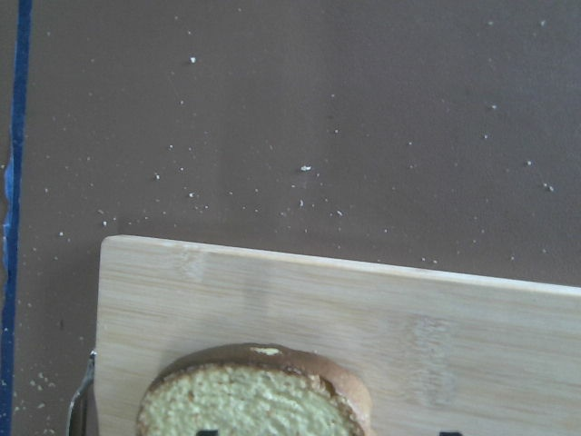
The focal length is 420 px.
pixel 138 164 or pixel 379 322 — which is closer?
pixel 379 322

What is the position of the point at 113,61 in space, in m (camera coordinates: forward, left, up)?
(0.227, 0.097, 0.084)

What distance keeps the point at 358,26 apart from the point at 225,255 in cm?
12.3

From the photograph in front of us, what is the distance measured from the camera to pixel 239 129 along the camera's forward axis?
21.1cm

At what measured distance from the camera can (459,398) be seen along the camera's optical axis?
175mm

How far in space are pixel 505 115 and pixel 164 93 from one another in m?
0.17

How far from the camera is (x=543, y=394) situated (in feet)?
0.55

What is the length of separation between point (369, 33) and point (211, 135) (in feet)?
0.30

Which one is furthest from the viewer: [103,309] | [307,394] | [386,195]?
[103,309]

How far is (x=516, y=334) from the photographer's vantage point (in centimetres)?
16.8

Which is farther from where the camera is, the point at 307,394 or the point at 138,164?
the point at 138,164

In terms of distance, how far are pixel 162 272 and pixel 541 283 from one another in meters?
0.17

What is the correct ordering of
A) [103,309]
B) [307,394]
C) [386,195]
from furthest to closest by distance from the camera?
[103,309] > [386,195] > [307,394]

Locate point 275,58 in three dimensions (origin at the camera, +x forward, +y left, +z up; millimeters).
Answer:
(205, 8, 77)

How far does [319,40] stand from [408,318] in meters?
0.13

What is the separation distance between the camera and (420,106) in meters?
0.19

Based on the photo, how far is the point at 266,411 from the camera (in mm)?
174

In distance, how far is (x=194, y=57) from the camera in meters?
0.22

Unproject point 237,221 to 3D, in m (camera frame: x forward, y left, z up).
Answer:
(0.214, 0.028, -0.002)

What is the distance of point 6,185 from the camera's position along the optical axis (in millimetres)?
249

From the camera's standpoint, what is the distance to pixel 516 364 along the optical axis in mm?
169

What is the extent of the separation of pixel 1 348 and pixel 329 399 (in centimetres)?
21.2

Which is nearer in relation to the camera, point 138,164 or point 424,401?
point 424,401
